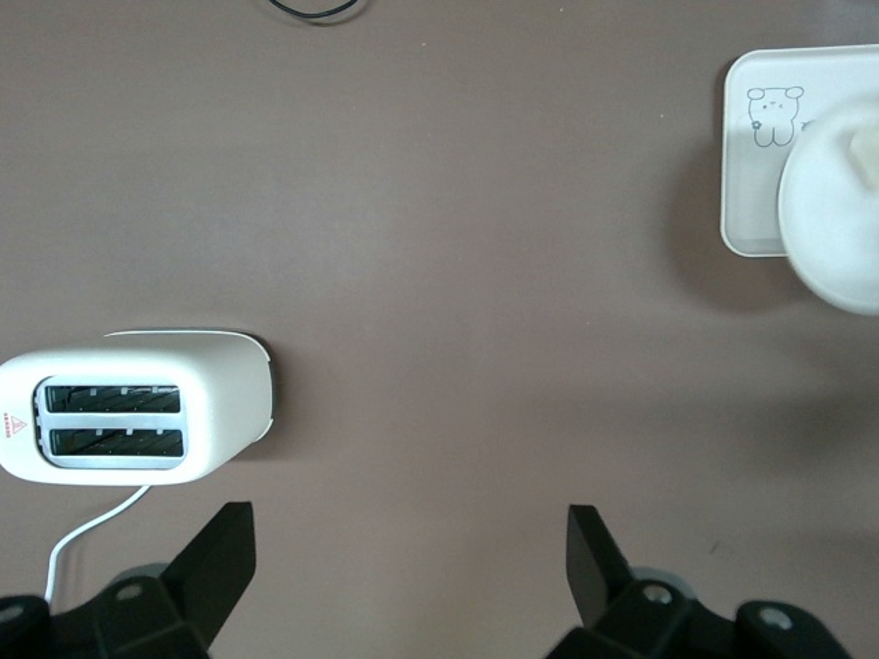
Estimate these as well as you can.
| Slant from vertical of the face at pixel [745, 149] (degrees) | 89 |
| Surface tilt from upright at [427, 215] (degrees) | 90 |
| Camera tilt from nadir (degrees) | 5 |
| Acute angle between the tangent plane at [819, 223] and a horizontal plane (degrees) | 19 |
